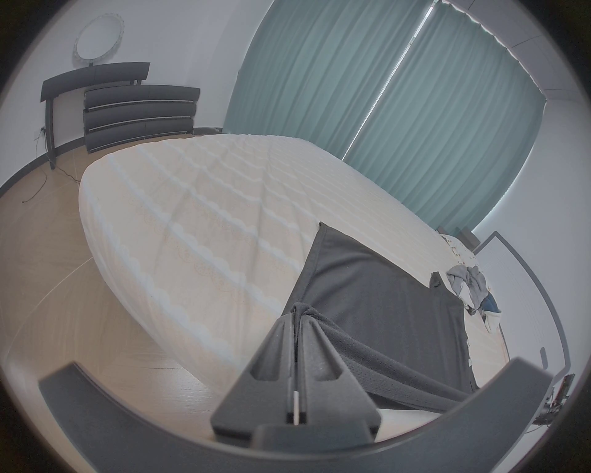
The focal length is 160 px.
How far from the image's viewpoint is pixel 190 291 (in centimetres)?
15.1

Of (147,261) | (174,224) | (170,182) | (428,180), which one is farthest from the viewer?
(428,180)

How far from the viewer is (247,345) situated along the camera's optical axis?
0.142 metres

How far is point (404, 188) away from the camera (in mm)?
1401

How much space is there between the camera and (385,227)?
1.820 feet

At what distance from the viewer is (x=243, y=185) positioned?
33.4cm

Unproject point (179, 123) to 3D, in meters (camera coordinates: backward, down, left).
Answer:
(-1.290, -1.257, 1.270)

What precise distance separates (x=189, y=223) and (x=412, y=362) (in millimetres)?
419

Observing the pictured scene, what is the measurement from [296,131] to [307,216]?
166.1 cm

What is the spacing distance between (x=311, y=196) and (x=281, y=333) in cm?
40.9

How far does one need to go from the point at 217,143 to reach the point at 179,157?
0.181 m

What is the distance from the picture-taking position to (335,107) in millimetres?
1308

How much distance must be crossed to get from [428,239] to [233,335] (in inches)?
44.59

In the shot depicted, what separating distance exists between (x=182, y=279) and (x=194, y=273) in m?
0.016

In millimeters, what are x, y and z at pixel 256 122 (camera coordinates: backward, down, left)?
(-1690, -1418, 472)

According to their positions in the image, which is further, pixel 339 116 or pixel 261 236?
pixel 339 116

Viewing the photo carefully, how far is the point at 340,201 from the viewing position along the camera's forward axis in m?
0.515

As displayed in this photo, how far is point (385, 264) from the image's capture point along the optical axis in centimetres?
35.3

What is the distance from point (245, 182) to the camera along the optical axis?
34.5 cm

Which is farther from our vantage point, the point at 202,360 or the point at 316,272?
the point at 316,272

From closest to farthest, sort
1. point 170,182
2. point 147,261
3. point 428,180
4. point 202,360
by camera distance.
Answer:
point 202,360 → point 147,261 → point 170,182 → point 428,180

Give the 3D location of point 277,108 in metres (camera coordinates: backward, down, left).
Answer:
(-1.514, -1.463, 0.193)

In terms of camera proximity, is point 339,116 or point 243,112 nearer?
point 339,116
